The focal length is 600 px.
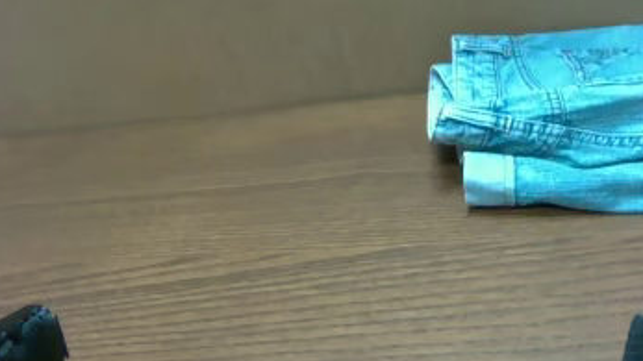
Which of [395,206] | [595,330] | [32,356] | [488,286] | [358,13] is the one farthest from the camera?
[358,13]

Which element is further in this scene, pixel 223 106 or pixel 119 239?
pixel 223 106

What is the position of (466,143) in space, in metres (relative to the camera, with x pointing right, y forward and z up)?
(0.107, 0.441, 0.028)

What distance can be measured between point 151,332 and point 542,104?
12.40 inches

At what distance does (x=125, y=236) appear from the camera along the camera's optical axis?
1.639 ft

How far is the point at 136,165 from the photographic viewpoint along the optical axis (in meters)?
0.61

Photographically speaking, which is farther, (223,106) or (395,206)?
(223,106)

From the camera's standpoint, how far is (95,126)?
2.370ft

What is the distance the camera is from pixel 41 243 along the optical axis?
20.40 inches

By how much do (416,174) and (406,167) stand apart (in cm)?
1.4

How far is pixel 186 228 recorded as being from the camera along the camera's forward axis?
1.613ft

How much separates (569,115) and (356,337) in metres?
0.22

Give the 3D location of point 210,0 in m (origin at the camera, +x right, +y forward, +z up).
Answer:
(-0.113, 0.601, 0.183)

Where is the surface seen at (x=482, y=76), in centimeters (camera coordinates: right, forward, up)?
(14.1, 51.5, 9.1)

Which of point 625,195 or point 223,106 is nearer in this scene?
point 625,195

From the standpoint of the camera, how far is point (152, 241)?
0.49 m

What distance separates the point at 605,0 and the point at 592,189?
9.67 inches

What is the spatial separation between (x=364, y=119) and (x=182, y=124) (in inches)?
8.39

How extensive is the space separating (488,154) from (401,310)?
0.440 feet

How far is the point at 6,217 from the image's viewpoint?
0.57 meters

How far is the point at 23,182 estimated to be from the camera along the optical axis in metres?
0.63

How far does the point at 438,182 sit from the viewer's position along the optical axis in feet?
1.55

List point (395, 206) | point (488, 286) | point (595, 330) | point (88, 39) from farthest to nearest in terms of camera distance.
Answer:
point (88, 39)
point (395, 206)
point (488, 286)
point (595, 330)
